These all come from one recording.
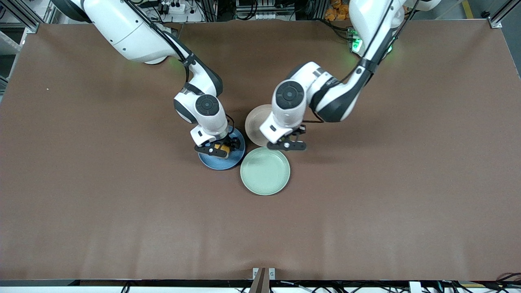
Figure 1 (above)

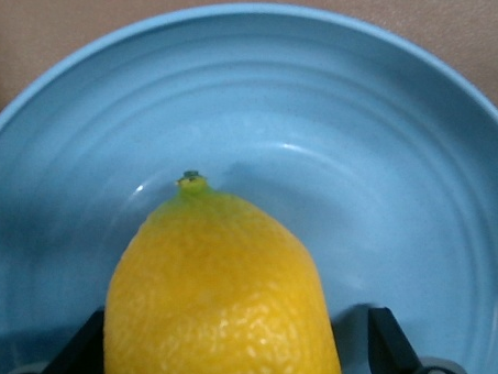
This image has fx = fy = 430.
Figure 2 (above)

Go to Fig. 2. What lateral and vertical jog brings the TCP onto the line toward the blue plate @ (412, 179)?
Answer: right: 5.6 centimetres, up: 5.6 centimetres
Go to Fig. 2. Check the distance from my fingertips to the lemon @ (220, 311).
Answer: 7.6 centimetres
